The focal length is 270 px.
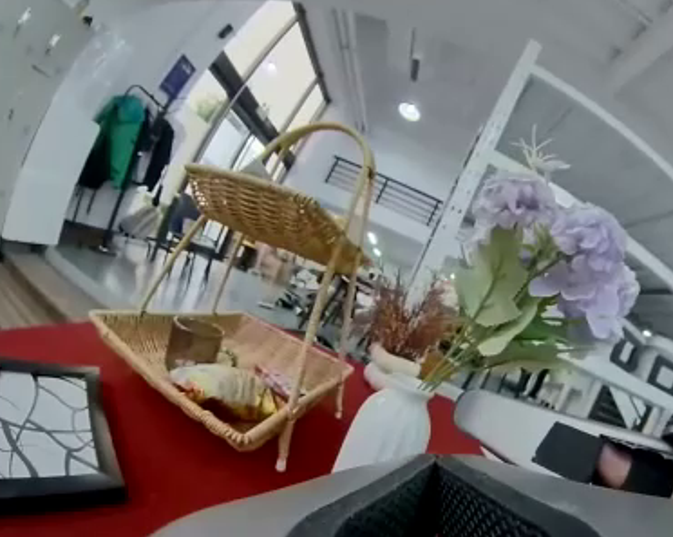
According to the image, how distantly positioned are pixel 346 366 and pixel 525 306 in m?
0.307

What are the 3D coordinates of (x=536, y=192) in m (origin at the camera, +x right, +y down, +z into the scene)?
(0.089, -0.040, 0.106)

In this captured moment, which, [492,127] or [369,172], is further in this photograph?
[492,127]

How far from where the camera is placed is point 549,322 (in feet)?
0.398

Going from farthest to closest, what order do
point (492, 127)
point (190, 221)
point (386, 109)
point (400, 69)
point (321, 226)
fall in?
point (386, 109) → point (400, 69) → point (190, 221) → point (492, 127) → point (321, 226)

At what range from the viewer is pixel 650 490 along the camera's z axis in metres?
0.031

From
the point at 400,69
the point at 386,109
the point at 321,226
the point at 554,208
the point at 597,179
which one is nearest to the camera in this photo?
the point at 554,208

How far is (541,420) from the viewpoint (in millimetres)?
80

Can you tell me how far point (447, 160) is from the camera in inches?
234.86

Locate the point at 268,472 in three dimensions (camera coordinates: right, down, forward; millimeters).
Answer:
(-68, 164, 197)

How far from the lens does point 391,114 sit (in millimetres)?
5841

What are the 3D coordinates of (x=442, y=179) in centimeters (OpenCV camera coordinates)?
(229.4, -211.4, 594.7)

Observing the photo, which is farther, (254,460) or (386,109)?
(386,109)

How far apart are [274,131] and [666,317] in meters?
5.595

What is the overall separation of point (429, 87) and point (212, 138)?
3577 mm

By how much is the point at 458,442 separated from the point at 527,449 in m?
0.366

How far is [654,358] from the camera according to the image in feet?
1.846

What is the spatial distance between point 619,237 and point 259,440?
0.256 m

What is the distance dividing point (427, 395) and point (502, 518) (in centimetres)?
12.4

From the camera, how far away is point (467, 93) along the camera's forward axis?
399.9 cm

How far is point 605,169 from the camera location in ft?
2.584

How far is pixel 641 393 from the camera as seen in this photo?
503 millimetres

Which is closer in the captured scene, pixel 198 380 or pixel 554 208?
pixel 554 208
